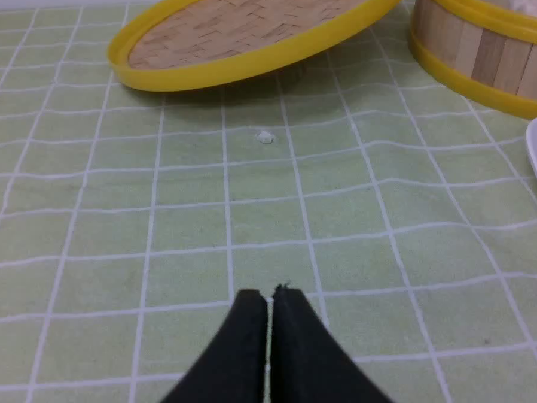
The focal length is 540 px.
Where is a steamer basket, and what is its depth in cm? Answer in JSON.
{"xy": [518, 68], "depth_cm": 38.3}
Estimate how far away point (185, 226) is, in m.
0.330
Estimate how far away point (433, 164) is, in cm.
36.4
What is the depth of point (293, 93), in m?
0.437
